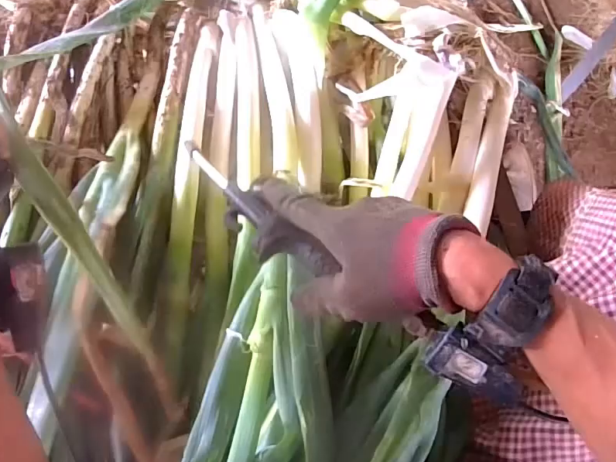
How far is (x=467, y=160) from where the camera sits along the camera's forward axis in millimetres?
472

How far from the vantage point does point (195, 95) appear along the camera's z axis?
512 millimetres

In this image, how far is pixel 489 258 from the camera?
0.896 ft

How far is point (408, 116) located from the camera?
46.2 cm

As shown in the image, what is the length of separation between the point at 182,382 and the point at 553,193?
489mm

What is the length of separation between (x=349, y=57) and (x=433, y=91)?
113 millimetres

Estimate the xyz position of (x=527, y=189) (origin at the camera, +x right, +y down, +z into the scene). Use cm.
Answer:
(37.0, -7.8, 73.3)

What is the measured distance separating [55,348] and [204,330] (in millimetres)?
154

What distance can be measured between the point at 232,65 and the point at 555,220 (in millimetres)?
418

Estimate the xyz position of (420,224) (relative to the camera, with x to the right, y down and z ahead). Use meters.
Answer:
(0.069, -0.005, 0.286)

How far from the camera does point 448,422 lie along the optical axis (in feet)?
1.374

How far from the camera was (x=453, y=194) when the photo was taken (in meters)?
0.470

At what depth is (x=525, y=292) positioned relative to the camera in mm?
251

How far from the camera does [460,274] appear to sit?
263 mm

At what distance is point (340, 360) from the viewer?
38.7 cm

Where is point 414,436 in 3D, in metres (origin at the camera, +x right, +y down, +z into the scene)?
(0.084, 0.146, 0.319)

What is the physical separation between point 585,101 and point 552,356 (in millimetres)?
708
